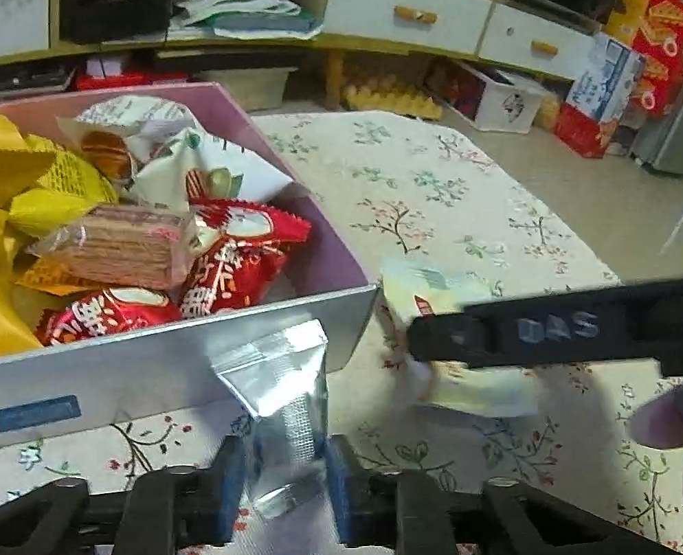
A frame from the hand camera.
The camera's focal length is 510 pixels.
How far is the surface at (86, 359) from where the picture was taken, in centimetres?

13.5 cm.

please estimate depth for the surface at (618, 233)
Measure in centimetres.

121.5 cm.

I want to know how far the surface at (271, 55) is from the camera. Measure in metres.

1.015 m.

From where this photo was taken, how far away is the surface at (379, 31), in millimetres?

1076 mm.

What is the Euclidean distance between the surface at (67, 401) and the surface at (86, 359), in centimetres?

2.0 cm.

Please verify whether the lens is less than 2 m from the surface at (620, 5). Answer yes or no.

Yes.

